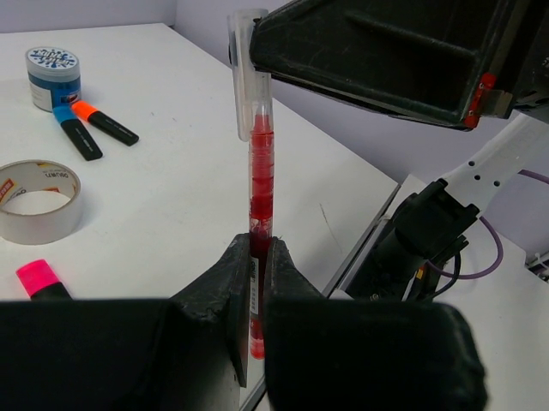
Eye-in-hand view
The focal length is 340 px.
the spot at pixel (5, 116) depth estimate (millimeters):
456
the spot at pixel (14, 45)–the spot at pixel (5, 116) distance (millimeters):
205
the spot at pixel (14, 45) z distance from camera (millimeters):
570
the spot at pixel (147, 138) ↔ the spot at pixel (178, 199) distance (millimeters):
136
the spot at pixel (520, 90) range from camera (millimeters):
123
the spot at pixel (517, 293) distance to camera (millimeters):
579
sensor-to-spot at pixel (147, 138) distance (millimeters):
525
sensor-to-spot at pixel (178, 199) distance (millimeters):
460
